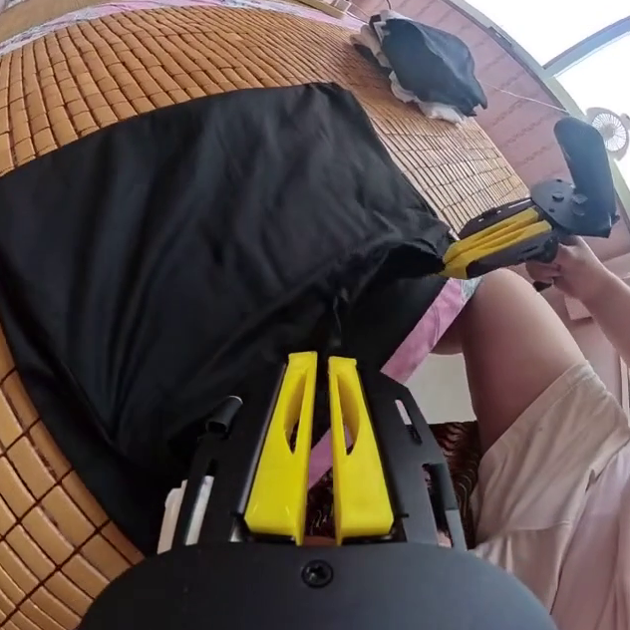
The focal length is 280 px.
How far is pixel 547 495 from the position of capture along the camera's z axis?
206 mm

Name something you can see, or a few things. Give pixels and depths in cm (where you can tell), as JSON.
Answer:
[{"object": "window", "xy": [624, 35]}, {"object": "black short-sleeve shirt", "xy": [185, 244], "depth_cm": 21.6}]

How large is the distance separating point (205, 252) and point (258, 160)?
131 mm

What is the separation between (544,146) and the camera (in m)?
1.099

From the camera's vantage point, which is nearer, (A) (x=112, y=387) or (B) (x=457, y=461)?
(A) (x=112, y=387)

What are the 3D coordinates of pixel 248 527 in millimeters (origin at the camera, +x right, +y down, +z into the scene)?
(-17, 51, 55)

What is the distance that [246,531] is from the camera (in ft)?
0.182

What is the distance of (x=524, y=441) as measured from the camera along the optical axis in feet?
0.889

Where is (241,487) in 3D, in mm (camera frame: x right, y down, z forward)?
(-19, 43, 62)

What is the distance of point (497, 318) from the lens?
0.409 meters

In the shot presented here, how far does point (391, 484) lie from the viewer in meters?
0.063

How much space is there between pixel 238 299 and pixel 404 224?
23.6 centimetres

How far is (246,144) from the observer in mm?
282

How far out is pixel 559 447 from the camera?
232 mm

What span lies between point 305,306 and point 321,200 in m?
0.128

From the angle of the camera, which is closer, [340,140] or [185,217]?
[185,217]

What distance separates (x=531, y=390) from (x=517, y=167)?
164.8 centimetres
